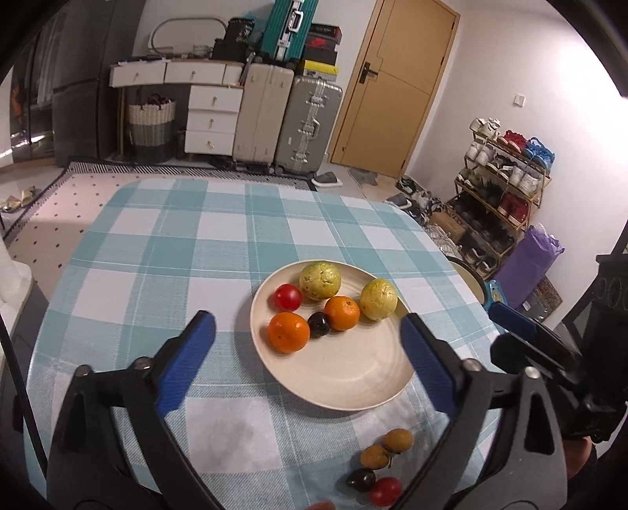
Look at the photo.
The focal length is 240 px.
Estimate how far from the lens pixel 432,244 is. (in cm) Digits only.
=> 59.6
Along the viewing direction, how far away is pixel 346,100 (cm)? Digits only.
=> 209.0
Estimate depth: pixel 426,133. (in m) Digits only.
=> 2.439
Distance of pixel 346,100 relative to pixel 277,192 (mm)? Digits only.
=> 2077
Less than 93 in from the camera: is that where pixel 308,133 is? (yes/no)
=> yes
